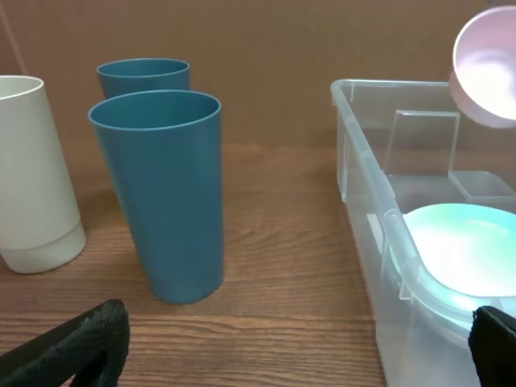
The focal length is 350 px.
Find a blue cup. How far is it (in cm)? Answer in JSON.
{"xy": [178, 230], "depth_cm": 25.9}
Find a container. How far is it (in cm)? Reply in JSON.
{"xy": [422, 160], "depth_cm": 49.3}
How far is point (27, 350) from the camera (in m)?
0.065
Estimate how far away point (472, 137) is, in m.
0.473
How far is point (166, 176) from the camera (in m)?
0.230
